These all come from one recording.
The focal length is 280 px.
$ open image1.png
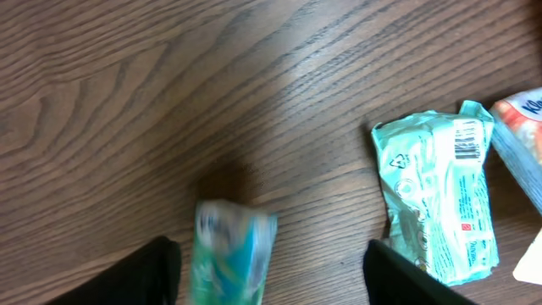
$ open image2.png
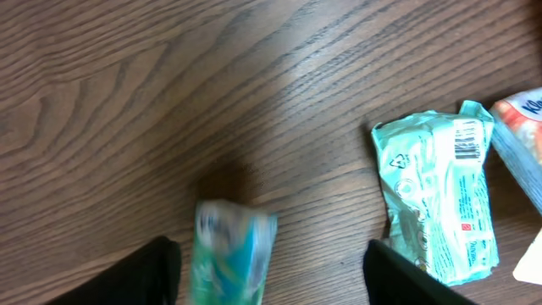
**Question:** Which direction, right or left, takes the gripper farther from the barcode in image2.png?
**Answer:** Left

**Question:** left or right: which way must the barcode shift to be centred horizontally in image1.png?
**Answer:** Left

